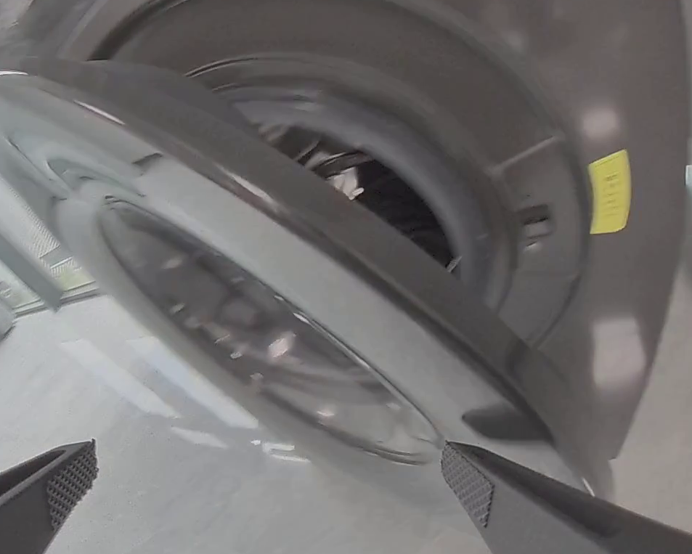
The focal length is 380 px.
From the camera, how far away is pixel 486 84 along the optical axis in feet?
0.581

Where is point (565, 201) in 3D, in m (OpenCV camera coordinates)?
(0.132, -0.043, 0.214)

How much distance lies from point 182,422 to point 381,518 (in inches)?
23.29

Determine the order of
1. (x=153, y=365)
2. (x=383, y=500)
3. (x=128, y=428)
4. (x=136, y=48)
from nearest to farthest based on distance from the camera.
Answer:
(x=136, y=48) → (x=383, y=500) → (x=128, y=428) → (x=153, y=365)

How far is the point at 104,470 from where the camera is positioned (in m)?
0.857

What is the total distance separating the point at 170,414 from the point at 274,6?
1032 mm

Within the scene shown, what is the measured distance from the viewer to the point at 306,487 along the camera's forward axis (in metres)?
0.648

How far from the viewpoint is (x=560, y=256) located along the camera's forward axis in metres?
0.243

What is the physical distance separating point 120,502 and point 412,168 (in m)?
1.025

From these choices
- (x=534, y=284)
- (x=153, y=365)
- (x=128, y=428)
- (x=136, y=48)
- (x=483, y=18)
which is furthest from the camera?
(x=153, y=365)

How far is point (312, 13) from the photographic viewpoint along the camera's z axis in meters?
0.165

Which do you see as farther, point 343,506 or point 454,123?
point 343,506

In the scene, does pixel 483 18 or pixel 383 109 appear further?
pixel 383 109

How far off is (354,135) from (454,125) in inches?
2.23

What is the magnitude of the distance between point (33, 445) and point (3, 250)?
1.484 meters

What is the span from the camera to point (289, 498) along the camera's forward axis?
0.642 metres

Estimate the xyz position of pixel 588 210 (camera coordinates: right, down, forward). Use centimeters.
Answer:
(14.6, -3.7, 21.0)

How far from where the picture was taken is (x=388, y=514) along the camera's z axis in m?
0.560

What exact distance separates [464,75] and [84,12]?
0.227 meters

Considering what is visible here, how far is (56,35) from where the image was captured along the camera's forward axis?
0.569 feet

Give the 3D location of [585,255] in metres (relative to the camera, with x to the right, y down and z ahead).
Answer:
(0.159, -0.012, 0.235)

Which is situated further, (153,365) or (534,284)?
(153,365)

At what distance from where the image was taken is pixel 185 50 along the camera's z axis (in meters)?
0.188
